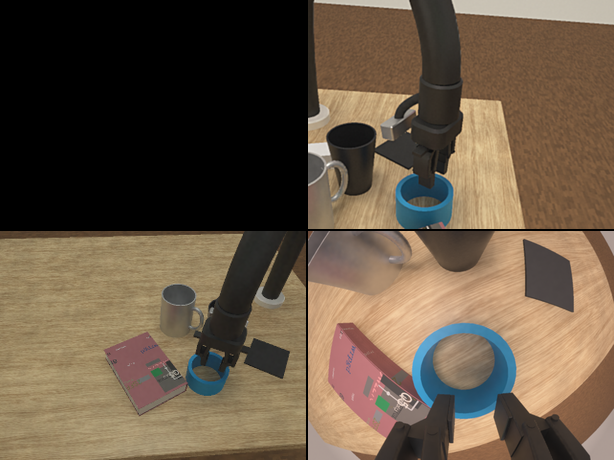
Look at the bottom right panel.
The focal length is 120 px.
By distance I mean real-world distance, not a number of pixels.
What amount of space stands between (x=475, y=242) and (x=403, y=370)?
0.16 m

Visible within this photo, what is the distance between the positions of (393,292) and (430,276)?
0.173 ft

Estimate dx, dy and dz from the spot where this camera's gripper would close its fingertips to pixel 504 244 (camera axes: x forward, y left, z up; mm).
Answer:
(44, -49, 181)

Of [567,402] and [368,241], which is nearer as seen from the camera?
[368,241]

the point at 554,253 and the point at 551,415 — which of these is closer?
the point at 554,253

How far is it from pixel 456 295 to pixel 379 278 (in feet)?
0.31

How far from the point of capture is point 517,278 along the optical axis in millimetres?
129

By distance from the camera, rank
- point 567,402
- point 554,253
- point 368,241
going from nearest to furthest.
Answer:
point 368,241, point 554,253, point 567,402

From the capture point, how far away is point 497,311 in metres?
0.14

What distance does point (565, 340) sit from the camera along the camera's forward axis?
0.14m

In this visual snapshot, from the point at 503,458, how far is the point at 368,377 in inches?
92.45

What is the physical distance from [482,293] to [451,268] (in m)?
0.05

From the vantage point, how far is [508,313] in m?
0.14

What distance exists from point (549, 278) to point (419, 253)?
0.593 ft

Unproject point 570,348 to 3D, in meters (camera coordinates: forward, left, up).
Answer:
(0.143, -0.177, -0.005)

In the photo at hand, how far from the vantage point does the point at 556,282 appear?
123 millimetres

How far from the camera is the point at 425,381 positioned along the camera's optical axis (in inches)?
4.41

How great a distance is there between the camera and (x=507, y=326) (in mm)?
140

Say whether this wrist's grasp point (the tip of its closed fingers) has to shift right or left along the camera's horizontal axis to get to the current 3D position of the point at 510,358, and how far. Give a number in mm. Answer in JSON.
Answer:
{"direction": "right", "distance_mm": 31}

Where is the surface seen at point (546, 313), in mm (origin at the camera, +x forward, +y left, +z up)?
(136, -116, 43)

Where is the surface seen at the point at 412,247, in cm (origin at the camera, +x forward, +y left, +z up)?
(12.3, 6.8, 13.5)

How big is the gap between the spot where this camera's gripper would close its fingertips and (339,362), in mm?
192

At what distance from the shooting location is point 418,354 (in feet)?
0.32

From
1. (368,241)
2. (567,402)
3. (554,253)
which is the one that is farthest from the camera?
(567,402)

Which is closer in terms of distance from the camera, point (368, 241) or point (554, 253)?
point (368, 241)

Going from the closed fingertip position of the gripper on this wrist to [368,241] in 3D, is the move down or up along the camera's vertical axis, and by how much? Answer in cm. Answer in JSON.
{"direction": "up", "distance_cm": 13.2}

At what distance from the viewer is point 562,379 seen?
0.498 feet
